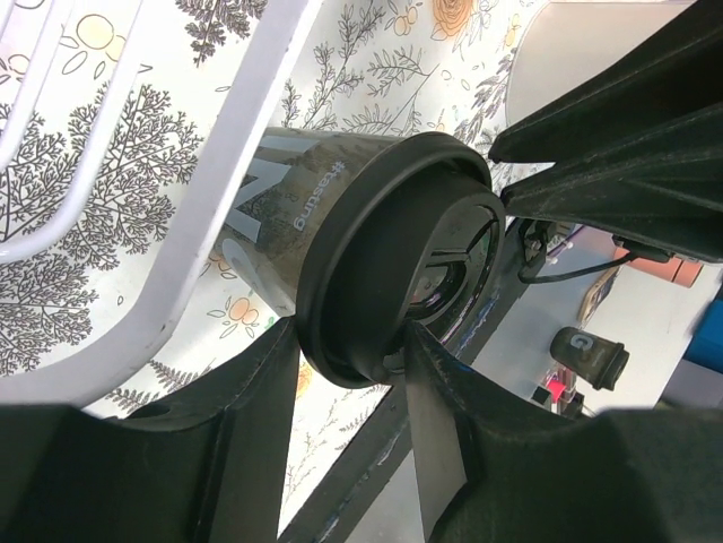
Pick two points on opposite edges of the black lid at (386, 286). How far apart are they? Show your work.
Physical size ≈ 8.3 cm
Edges: (322, 372), (481, 160)
Size in the image = √((481 - 322)² + (372 - 160)²) = 265 px
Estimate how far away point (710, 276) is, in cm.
225.3
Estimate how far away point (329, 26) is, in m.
0.201
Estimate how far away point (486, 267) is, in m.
0.160
